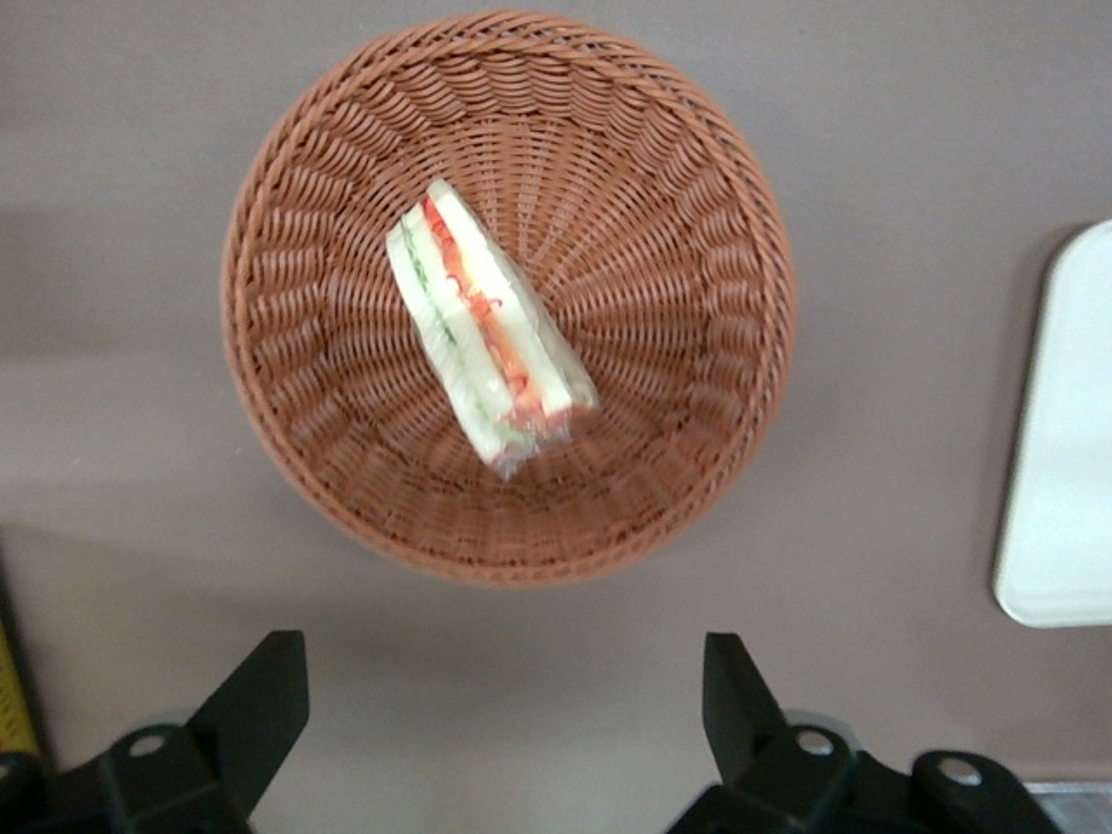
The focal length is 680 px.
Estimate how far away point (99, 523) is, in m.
0.437
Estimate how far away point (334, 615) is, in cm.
46.0
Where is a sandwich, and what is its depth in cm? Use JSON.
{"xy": [489, 329], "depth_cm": 29.8}
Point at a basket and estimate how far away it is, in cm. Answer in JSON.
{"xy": [652, 261], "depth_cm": 37.3}
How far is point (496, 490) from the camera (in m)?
0.418
